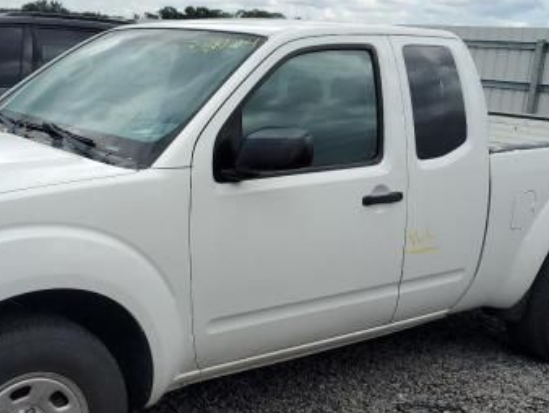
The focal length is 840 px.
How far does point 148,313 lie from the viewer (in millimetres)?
3020

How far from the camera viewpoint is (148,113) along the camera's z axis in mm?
3374

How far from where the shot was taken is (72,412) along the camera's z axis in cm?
285

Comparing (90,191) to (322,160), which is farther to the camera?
(322,160)

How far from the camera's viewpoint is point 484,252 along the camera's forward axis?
4.34 meters

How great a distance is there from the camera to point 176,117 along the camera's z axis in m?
3.27

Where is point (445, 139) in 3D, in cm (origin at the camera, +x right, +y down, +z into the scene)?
(80, -31, 409)

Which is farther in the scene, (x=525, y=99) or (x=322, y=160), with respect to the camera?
(x=525, y=99)

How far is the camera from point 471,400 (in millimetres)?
4342

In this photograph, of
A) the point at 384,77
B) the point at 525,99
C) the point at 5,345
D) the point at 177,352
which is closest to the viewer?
the point at 5,345

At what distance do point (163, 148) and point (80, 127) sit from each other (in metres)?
0.52

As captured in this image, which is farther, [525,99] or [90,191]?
[525,99]

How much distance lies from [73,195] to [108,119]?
70 cm

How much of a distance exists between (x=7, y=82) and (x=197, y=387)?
3351mm

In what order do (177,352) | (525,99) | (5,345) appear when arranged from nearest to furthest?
(5,345)
(177,352)
(525,99)

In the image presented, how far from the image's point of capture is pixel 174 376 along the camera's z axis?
3232mm

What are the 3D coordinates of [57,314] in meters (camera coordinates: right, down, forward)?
(-0.77, 0.38, 2.91)

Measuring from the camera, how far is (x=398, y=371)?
463 centimetres

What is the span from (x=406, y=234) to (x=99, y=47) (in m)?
1.74

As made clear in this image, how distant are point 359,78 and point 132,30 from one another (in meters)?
1.17

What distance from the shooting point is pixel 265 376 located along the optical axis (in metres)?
4.41

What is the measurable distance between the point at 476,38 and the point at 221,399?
1576cm

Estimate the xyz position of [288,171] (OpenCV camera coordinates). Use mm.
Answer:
(53, -140, 3445)
